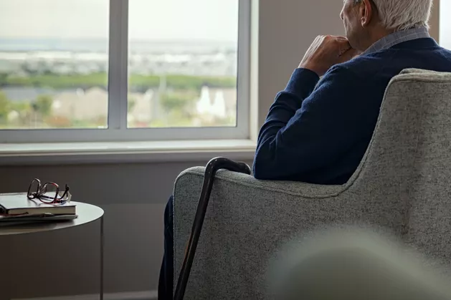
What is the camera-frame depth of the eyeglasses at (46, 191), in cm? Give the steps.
Edge pixels: (28, 188), (70, 197)
Physical size across the view ≈ 10.1 cm
Size in the image = √((70 - 28)² + (197 - 188)²) = 43 px
Focal length ≈ 1590 px
Distance = focal length × physical size / size in the image = 1590 × 10.1 / 43 = 373.5 cm
